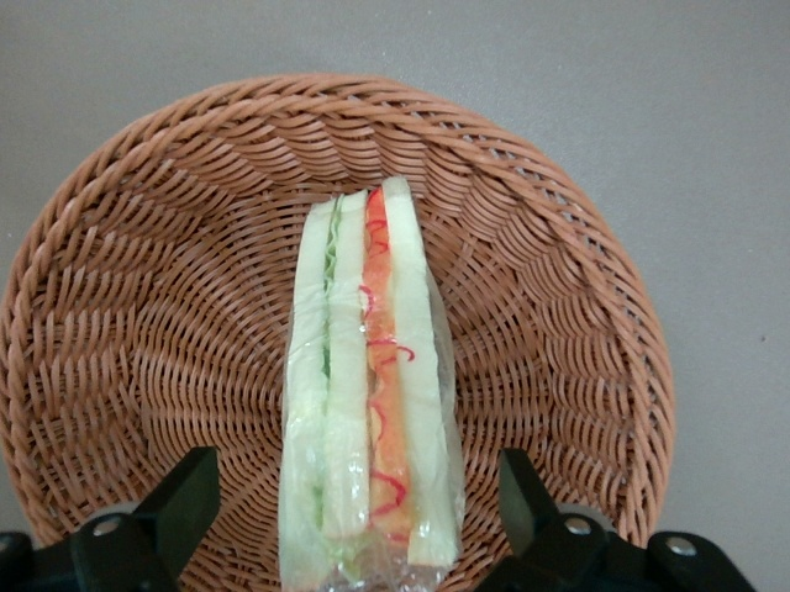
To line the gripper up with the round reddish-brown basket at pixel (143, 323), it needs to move 11.9 cm left.
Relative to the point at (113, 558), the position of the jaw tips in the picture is higher.
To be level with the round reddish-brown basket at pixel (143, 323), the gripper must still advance 9.0 cm.
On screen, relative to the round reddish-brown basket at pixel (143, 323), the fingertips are lower.
